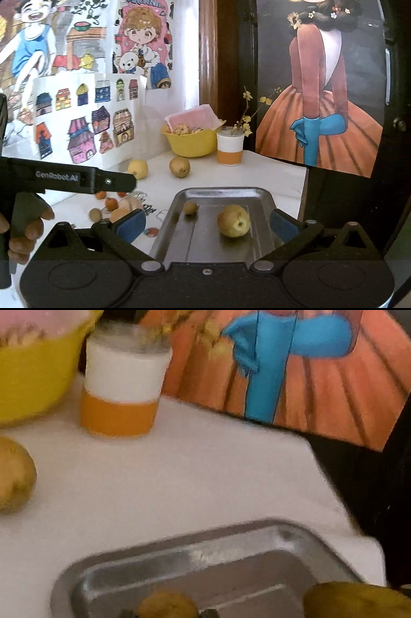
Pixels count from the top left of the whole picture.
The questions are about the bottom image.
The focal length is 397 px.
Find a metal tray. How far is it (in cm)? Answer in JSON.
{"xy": [218, 548], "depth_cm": 27.1}
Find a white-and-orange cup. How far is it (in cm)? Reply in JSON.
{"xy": [122, 388], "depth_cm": 34.8}
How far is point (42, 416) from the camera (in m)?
0.396
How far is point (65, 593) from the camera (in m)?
0.214
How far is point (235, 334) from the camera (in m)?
0.648
